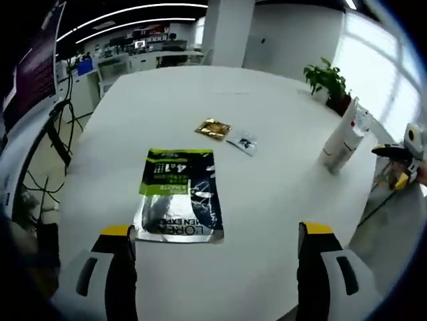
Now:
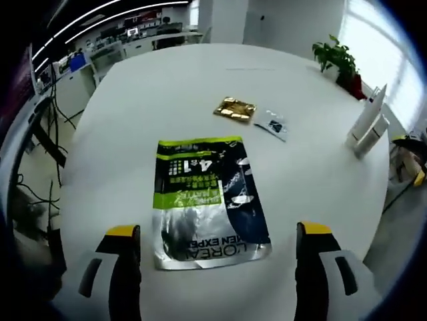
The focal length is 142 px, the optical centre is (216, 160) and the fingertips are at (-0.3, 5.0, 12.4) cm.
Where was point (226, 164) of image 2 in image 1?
[196, 169]
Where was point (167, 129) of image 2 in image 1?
[157, 140]
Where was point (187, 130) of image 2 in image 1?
[172, 141]
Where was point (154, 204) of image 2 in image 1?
[139, 191]
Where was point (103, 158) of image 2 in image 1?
[105, 157]
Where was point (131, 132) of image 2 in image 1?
[130, 140]
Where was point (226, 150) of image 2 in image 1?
[199, 159]
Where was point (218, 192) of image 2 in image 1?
[187, 187]
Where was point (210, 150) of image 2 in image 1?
[187, 158]
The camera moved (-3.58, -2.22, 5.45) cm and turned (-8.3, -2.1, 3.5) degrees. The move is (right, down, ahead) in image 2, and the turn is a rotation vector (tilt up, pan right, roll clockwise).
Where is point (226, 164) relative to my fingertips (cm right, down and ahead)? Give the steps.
In image 1: (196, 169)
Lens distortion: small
Corrected for the turn = (196, 169) rotated by (8.3, 2.1, -3.5) degrees = (201, 149)
Shift in x = 201 - 226 = -25 px
Pixels from centre = 201 - 216 = -15 px
Depth = (focal length * move right - pixels from centre * move ahead) / shift = (142 * (-3.58) - (-15) * 5.45) / (-25) = (-508.36 - (-81.75)) / (-25) = -426.61 / (-25) = 17.1 cm
Right of the camera = (x - centre x) * depth / focal length = (226 - 216) * 17.1 / 142 = 1.2 cm
Down from the camera = (y - centre y) * depth / focal length = (164 - 160) * 17.1 / 142 = 0.5 cm
From the fingertips = (right, down, depth) - fingertips = (1.2, 0.5, 17.1) - (-0.3, 5.0, 12.4) = (1.5, -4.5, 4.7) cm
Between the fingers? no
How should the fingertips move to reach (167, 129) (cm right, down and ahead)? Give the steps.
In image 1: (157, 140)
Lens distortion: small
Corrected for the turn = (157, 140) rotated by (8.3, 2.1, -3.5) degrees = (160, 123)
Shift in x = 160 - 167 = -7 px, too small to triangulate
Depth by eye: about 20.6 cm
Right of the camera: about -7.5 cm
Down from the camera: about -4.8 cm
From the fingertips = (right, down, depth) - fingertips = (-7.5, -4.8, 20.6) - (-0.3, 5.0, 12.4) = (-7.2, -9.8, 8.2) cm
Between the fingers? no
